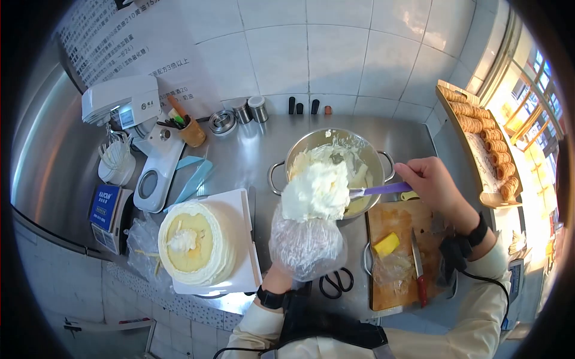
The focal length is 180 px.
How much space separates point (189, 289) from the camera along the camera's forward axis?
0.377 metres

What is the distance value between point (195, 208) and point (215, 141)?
531mm

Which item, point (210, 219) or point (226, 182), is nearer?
point (210, 219)

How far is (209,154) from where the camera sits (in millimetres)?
880

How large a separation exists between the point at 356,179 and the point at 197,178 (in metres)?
0.567

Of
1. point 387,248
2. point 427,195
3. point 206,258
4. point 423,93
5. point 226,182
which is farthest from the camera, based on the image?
point 226,182

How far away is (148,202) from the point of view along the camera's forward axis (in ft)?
1.984

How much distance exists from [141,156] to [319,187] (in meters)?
1.019

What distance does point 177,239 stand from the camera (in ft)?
1.070

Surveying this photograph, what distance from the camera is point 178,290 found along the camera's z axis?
374 mm

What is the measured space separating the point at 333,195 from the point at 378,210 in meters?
0.417

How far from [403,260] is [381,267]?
0.079 meters

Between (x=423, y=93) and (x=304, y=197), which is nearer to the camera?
(x=304, y=197)

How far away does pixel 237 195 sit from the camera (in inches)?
18.20

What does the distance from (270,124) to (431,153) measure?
0.790m

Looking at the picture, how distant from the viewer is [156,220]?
597 mm

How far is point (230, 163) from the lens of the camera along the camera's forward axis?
3.120 ft

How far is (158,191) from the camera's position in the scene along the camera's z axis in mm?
624

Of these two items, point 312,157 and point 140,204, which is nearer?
point 312,157

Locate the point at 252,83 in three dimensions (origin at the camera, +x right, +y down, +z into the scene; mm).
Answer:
(-152, -386, 644)

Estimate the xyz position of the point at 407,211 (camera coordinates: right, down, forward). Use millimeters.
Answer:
(398, 102, 531)

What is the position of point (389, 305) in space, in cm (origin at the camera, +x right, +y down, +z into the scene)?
(30.6, 38.7, 41.4)

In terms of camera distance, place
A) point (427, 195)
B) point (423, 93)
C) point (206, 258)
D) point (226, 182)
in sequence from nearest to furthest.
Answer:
1. point (427, 195)
2. point (206, 258)
3. point (423, 93)
4. point (226, 182)
